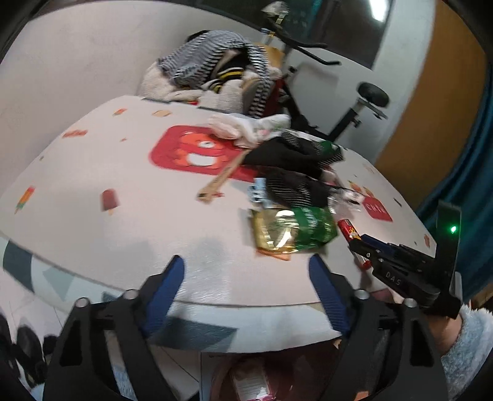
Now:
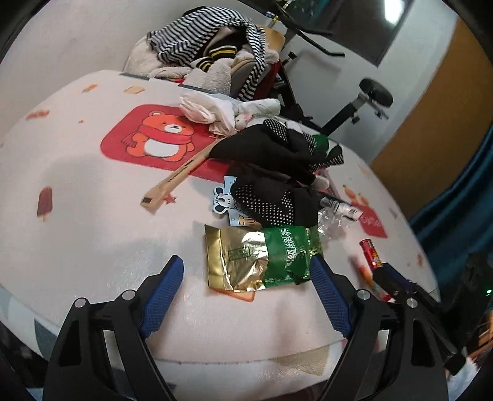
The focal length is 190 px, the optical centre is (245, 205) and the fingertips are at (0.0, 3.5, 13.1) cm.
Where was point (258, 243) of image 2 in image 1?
[289, 217]
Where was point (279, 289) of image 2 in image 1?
[307, 252]
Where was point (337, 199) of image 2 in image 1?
[342, 187]
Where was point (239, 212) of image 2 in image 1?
[270, 201]
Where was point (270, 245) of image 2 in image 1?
[297, 218]
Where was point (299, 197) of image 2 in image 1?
[313, 187]
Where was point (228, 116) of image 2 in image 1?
[249, 132]
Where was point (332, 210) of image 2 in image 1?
[340, 196]
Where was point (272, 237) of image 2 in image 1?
[297, 214]
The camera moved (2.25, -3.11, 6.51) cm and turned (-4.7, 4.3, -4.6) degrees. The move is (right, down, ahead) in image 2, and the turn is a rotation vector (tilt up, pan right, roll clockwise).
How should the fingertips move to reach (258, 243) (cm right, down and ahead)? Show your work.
In image 1: (289, 217)
Lens distortion: small
Corrected for the turn = (289, 217) rotated by (4.7, -4.3, 4.6) degrees = (274, 204)
Parallax in y = 204 - 243 = -39 px
Pixels from centre = 204 - 205 = -1 px
Depth = (focal length · move down - pixels from centre · move ahead) / parallax = (190 · (-3.11) - (-1) · 6.51) / (-39) = (-590.9 - (-6.51)) / (-39) = -584.39 / (-39) = 15.0 cm
Right of the camera = (x - centre x) · depth / focal length = (258 - 245) · 15.0 / 190 = 1.0 cm
Down from the camera = (y - centre y) · depth / focal length = (243 - 205) · 15.0 / 190 = 3.0 cm
From the fingertips = (right, down, depth) - fingertips = (1.0, 3.0, 15.0) - (0.0, 3.5, 13.1) = (1.0, -0.5, 1.9) cm
Would closing now pinch that exact spot? no
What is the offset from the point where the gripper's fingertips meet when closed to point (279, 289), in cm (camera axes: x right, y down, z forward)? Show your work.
In image 1: (307, 252)
Lens distortion: small
Corrected for the turn = (307, 252) rotated by (4.7, -4.3, 4.6) degrees = (287, 239)
Parallax in y = 239 - 289 = -50 px
Pixels from centre = 239 - 205 = 34 px
Depth = (focal length · move down - pixels from centre · move ahead) / parallax = (190 · (-3.11) - 34 · 6.51) / (-50) = (-590.9 - 221.34) / (-50) = -812.24 / (-50) = 16.2 cm
Right of the camera ≈ 3.2 cm
Down from the camera ≈ 7.8 cm
From the fingertips = (right, down, depth) - fingertips = (3.2, 7.8, 16.2) - (0.0, 3.5, 13.1) = (3.2, 4.3, 3.1) cm
Would closing now pinch that exact spot? no
